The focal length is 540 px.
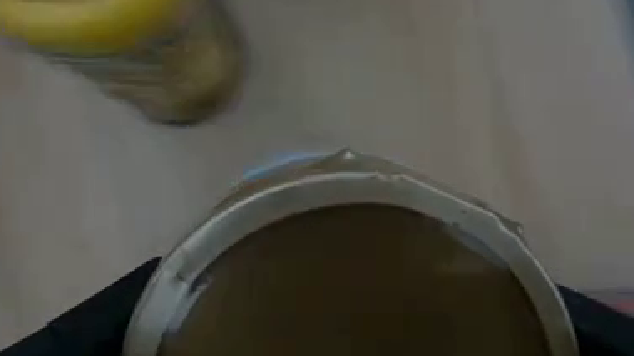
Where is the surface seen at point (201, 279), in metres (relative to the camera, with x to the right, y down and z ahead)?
(-0.015, 0.013, 0.070)

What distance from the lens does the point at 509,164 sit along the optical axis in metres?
0.20

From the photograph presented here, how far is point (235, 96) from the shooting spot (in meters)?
0.20

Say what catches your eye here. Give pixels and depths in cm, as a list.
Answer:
- tan-lidded spice jar [352, 336]: 7.3 cm

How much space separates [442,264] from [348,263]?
0.01m

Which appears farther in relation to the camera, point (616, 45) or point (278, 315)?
point (616, 45)

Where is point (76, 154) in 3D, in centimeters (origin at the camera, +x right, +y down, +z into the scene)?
(-15.5, -1.5, 33.7)

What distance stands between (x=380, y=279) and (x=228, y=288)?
0.02 meters

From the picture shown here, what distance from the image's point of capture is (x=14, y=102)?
1.106 ft

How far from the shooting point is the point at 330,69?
0.661 feet

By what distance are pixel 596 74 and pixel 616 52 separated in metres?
0.01

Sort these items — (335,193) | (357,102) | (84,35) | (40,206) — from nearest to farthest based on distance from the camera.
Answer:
(335,193) → (84,35) → (357,102) → (40,206)

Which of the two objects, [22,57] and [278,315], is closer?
[278,315]

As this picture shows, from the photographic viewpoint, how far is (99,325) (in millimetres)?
72

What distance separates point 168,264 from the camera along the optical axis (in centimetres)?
7.0

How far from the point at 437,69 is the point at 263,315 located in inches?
6.01

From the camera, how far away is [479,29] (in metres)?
0.20

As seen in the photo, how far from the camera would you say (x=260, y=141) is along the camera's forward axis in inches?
7.82
